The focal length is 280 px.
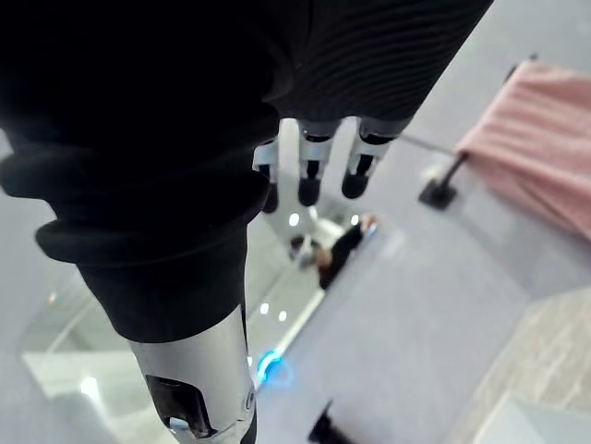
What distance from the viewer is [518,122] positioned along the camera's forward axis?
0.612 metres

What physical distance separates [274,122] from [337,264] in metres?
0.536

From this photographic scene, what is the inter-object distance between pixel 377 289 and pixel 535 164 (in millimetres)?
389

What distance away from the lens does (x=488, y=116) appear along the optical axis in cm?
63.2

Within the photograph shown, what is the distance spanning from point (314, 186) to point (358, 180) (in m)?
0.028

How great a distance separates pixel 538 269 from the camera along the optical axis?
50.8 centimetres

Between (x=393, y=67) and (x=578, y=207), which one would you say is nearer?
(x=393, y=67)

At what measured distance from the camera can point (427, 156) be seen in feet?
2.074

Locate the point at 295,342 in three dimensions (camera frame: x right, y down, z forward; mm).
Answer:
(15, 213, 544)

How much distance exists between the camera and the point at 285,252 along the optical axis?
2.038 feet

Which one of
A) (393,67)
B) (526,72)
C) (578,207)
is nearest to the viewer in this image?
(393,67)

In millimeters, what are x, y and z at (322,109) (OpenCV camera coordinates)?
(10, -34, 77)

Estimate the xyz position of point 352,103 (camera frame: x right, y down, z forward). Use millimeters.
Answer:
(17, -35, 76)

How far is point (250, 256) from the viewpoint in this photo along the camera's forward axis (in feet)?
2.107

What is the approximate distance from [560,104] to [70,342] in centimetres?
125.3

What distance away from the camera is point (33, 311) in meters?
0.722

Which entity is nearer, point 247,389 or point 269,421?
point 247,389

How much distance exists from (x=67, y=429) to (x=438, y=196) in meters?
0.939

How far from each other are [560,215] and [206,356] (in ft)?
2.179

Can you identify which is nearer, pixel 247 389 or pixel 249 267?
pixel 247 389

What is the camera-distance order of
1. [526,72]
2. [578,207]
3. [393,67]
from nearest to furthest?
[393,67] → [578,207] → [526,72]

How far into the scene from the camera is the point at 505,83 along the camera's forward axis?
66.8cm

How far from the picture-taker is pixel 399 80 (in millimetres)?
68
